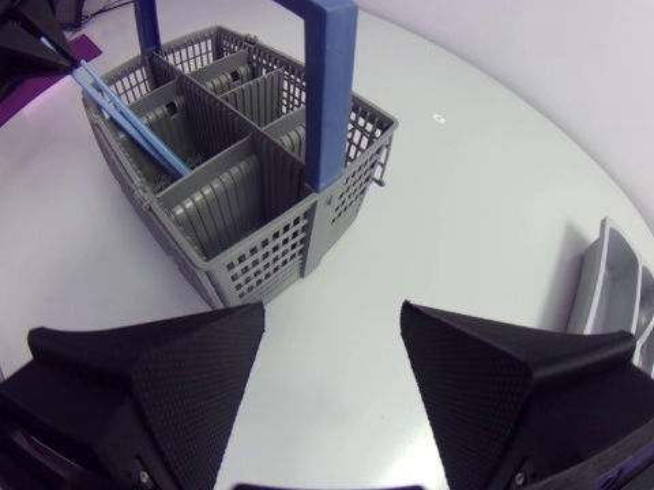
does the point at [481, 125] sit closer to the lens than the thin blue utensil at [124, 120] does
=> no
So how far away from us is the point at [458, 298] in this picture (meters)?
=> around 0.263 meters
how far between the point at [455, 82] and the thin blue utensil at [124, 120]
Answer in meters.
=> around 0.504 meters
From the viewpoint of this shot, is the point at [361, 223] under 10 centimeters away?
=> no
